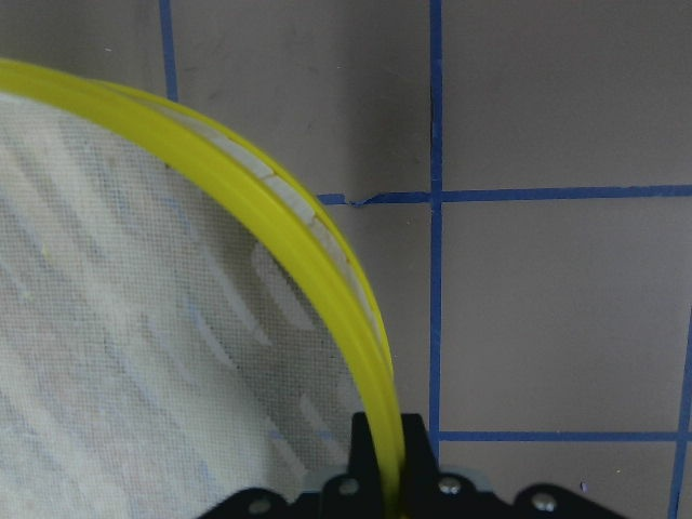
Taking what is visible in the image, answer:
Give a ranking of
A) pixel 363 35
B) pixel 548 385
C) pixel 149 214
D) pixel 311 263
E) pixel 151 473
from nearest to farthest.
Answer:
pixel 311 263
pixel 149 214
pixel 151 473
pixel 363 35
pixel 548 385

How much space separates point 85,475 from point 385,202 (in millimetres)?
329

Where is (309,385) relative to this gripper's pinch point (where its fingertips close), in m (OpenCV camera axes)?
(-0.024, -0.017, 0.003)

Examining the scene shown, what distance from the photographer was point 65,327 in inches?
7.01

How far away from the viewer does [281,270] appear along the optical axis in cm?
15.3

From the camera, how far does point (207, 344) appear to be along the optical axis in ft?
0.561

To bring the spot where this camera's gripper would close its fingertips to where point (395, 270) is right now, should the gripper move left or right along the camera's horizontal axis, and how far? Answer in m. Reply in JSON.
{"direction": "right", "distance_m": 0.033}

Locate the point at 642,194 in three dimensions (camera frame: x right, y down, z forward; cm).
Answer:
(26.2, -6.0, 44.5)

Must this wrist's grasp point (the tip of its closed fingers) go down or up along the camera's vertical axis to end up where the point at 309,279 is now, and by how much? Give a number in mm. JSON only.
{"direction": "up", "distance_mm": 54}

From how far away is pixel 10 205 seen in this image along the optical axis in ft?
0.528

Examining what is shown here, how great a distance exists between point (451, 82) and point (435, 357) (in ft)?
0.832

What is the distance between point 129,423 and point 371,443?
103mm

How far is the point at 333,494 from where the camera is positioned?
11.1 centimetres

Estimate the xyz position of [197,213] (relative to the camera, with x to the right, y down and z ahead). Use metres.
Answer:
(-0.045, -0.014, 0.152)

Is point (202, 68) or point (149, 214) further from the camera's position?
point (202, 68)

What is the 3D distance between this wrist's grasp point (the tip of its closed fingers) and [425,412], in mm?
357

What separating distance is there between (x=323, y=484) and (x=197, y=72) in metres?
0.419

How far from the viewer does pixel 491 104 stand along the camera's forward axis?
1.435 feet

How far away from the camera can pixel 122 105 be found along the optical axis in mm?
112

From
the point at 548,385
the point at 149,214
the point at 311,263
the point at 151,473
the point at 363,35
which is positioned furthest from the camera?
the point at 548,385

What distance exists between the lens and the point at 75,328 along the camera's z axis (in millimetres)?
178

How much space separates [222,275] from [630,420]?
18.87 inches

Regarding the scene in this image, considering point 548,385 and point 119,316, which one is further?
point 548,385

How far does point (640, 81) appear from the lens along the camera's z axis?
42.7 centimetres

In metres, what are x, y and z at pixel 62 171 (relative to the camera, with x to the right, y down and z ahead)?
(-0.087, -0.028, 0.153)

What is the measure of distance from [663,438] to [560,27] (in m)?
0.399

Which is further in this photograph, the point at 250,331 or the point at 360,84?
the point at 360,84
